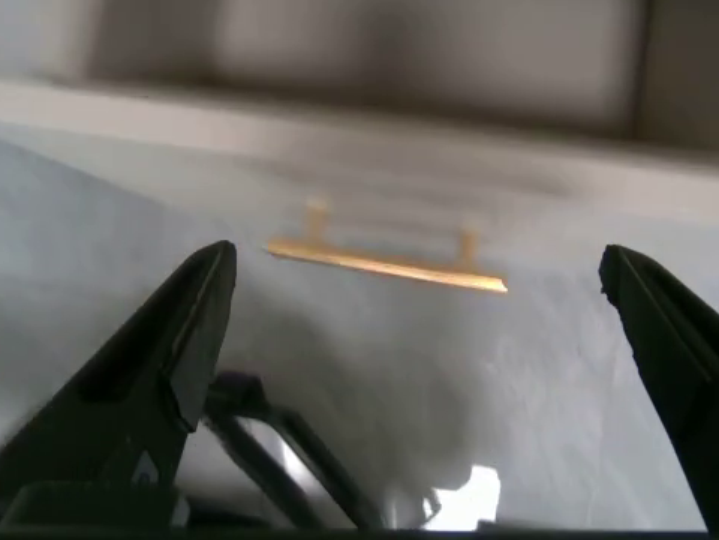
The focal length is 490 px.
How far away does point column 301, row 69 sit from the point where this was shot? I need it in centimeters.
36.7
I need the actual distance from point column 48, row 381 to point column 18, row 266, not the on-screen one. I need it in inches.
7.6
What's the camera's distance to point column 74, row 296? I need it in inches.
31.4
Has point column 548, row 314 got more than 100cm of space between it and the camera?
Nope.
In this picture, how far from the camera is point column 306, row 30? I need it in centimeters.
36.5
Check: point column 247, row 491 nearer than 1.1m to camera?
Yep.
